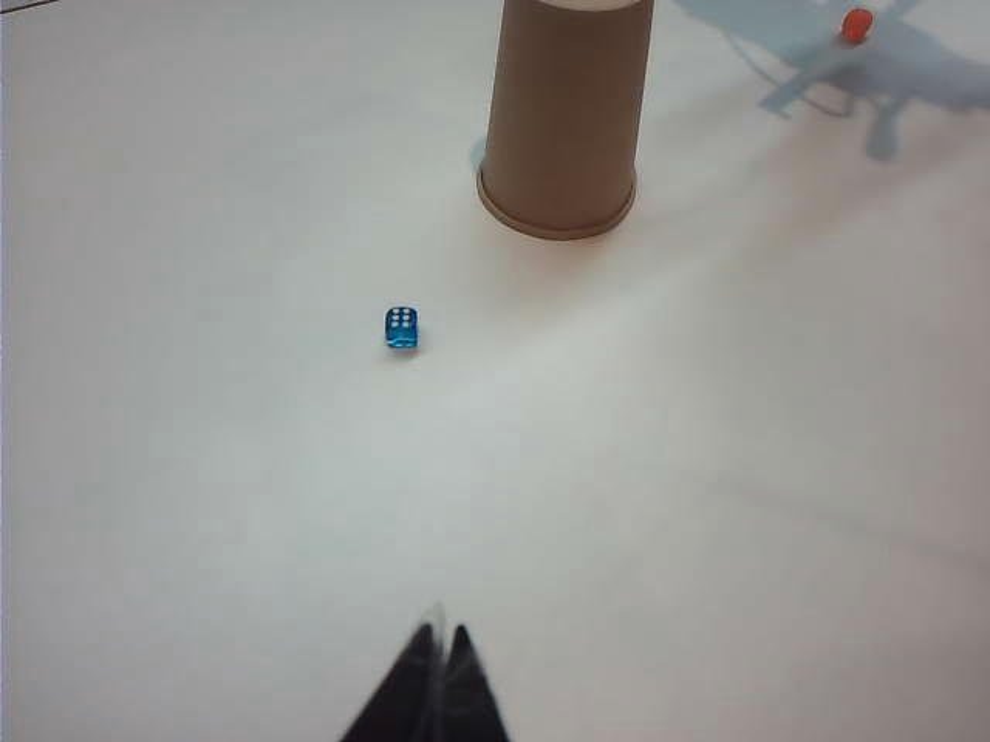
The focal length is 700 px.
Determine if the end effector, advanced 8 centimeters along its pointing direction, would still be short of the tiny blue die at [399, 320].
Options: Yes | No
Yes
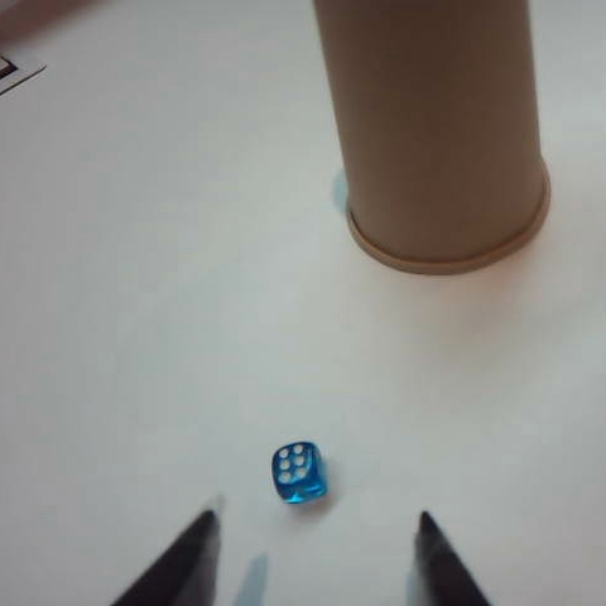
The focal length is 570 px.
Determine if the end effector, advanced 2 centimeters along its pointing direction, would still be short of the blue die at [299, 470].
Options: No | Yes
Yes
